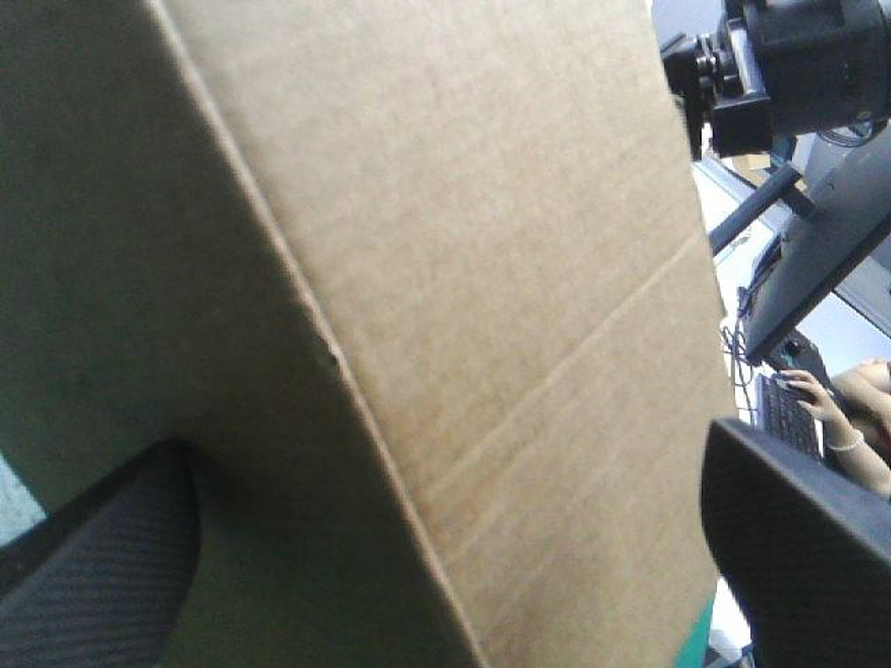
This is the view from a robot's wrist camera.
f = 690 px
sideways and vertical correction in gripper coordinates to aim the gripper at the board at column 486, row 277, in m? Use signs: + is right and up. [0.007, 0.032]
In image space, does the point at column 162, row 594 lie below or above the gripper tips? below
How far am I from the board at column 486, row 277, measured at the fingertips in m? 0.036
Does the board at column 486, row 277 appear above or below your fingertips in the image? above
